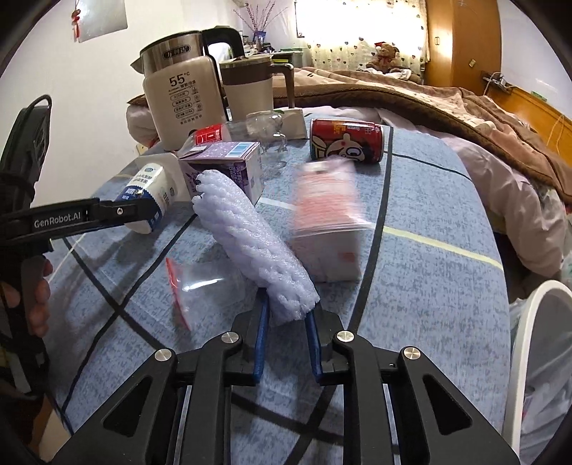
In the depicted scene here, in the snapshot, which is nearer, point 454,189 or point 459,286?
point 459,286

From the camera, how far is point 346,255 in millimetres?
124

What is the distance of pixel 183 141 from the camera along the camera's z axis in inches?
12.93

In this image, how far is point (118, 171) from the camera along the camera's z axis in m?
1.048

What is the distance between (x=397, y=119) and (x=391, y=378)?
0.582 meters

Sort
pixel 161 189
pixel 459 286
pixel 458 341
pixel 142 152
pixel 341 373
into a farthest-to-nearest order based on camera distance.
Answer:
pixel 142 152 → pixel 161 189 → pixel 459 286 → pixel 458 341 → pixel 341 373

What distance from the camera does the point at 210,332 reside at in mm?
125

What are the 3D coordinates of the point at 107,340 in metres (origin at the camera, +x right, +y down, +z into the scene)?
(-0.136, 0.077, 0.115)

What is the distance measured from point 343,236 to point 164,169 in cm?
17.4

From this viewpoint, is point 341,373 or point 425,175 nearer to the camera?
point 341,373

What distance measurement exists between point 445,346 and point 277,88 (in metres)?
0.705

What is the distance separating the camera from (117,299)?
0.141 meters

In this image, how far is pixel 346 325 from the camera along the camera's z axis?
0.122 m

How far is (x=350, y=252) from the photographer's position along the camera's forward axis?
0.400ft

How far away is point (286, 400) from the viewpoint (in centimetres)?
9.5

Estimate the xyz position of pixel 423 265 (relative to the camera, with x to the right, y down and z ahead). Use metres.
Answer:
(0.104, 0.018, 0.141)

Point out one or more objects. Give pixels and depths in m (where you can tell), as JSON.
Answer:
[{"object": "brown blanket", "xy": [447, 104]}, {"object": "plastic liner", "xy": [536, 358]}, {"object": "white foam net sleeve", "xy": [250, 240]}, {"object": "pink carton", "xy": [329, 218], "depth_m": 0.114}, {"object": "red can", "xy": [347, 141], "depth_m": 0.217}, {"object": "red strip", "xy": [174, 282], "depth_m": 0.147}]
